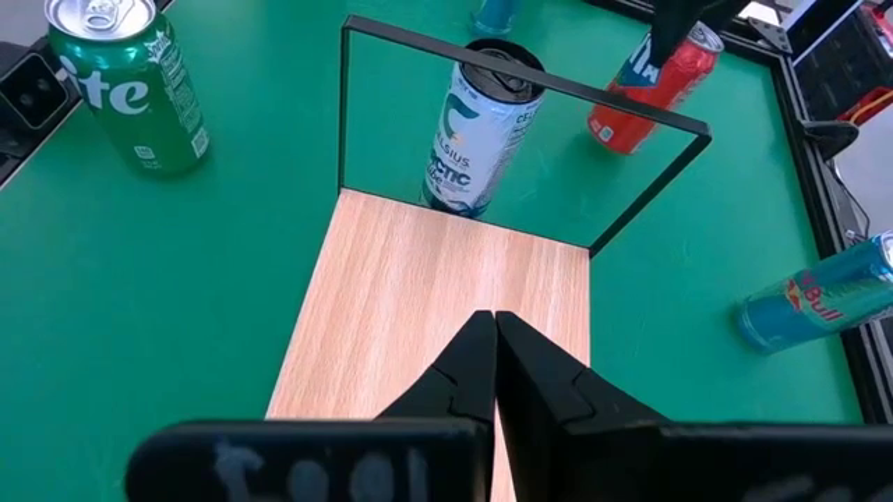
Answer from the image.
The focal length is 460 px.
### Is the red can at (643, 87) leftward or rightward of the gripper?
Right.

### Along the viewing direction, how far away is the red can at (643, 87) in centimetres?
42.2 cm.

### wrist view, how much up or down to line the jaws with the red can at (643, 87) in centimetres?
Up: 5.3 cm.

